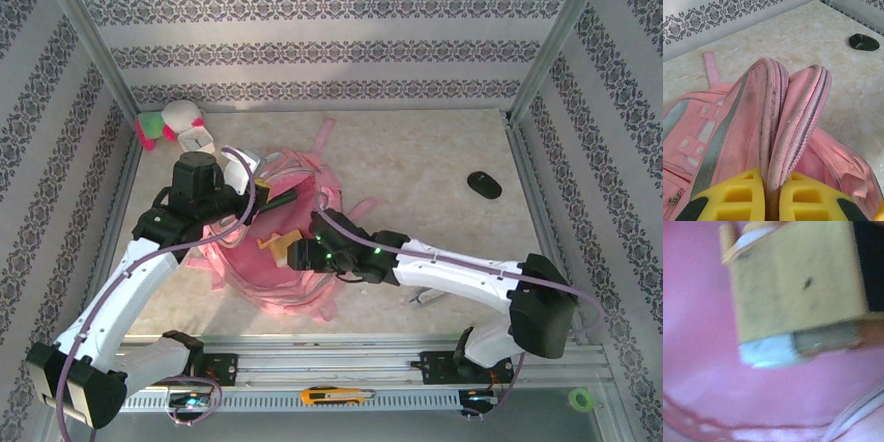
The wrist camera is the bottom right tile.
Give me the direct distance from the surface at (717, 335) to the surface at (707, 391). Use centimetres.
Measured point to point, the surface at (717, 335) and the surface at (707, 391) are 3.9 cm apart.
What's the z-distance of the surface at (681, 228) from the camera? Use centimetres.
Looking through the camera, the surface at (681, 228) is about 24.8 cm away.
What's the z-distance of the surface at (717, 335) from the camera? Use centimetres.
From where the picture was taken, the surface at (717, 335) is about 22.7 cm away.
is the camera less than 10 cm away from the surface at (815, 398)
no
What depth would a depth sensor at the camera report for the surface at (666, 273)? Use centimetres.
The z-distance from the camera to the surface at (666, 273) is 24.7 cm.
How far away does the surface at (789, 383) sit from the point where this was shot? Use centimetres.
Along the camera's viewing axis, the surface at (789, 383) is 19.8 cm out.
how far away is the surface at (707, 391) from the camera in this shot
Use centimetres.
Along the camera's viewing axis, the surface at (707, 391) is 21.9 cm out.
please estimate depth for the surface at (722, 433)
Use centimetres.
Looking through the camera, the surface at (722, 433) is about 20.4 cm away.
